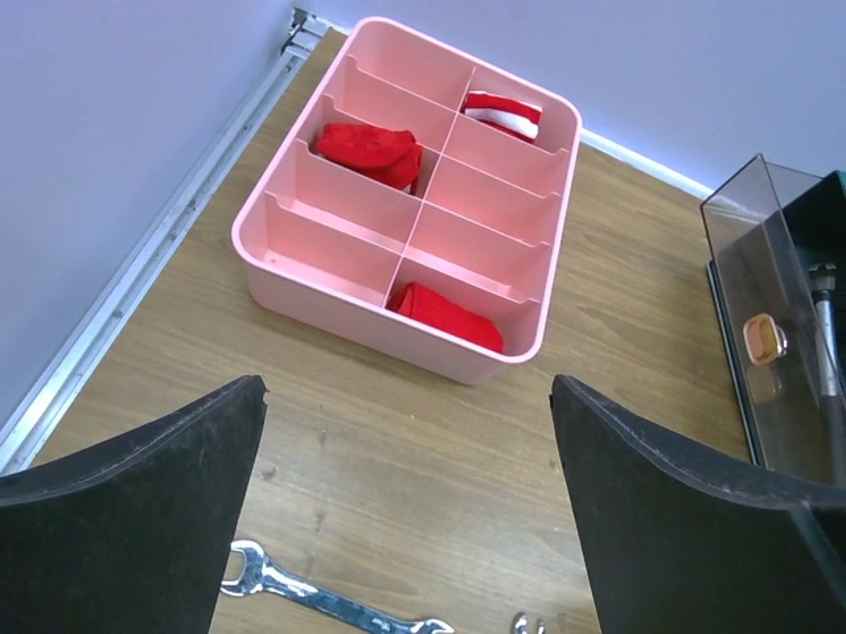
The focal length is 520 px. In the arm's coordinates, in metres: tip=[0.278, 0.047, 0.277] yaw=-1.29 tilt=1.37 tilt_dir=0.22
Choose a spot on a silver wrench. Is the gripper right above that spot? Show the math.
Silver wrench: at (262, 575)
Going straight down, the gripper lands at: (317, 514)
Gap right in the picture ≈ -0.032 m
Gap up in the picture ≈ -0.040 m
Picture right, in the arm's axes = (cos(yaw), sin(yaw)) = (cos(-1.29), sin(-1.29)) = (0.277, -0.961)
Picture up, in the arm's axes = (-sin(yaw), cos(yaw)) = (0.961, 0.277)
Move = gap right × picture right + gap up × picture up = -0.032 × (0.277, -0.961) + (-0.040) × (0.961, 0.277) = (-0.047, 0.020) m
New position = tip + move = (0.278, 0.047) + (-0.047, 0.020) = (0.231, 0.067) m
Length of the move = √((-0.047)² + 0.020²) = 0.051 m
Lined up (within 0.02 m)? 0.051 ≥ 0.02, so no
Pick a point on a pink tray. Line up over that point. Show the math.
Pink tray: at (327, 238)
Going straight down, the gripper lands at: (317, 514)
Gap right in the picture ≈ -0.017 m
Gap up in the picture ≈ 0.200 m
Picture right, in the arm's axes = (cos(yaw), sin(yaw)) = (cos(-1.29), sin(-1.29)) = (0.277, -0.961)
Picture up, in the arm's axes = (-sin(yaw), cos(yaw)) = (0.961, 0.277)
Move = gap right × picture right + gap up × picture up = -0.017 × (0.277, -0.961) + 0.200 × (0.961, 0.277) = (0.187, 0.072) m
New position = tip + move = (0.278, 0.047) + (0.187, 0.072) = (0.465, 0.119) m
Length of the move = √(0.187² + 0.072²) = 0.200 m
Lined up before moving (within 0.02 m)? 0.200 ≥ 0.02, so no
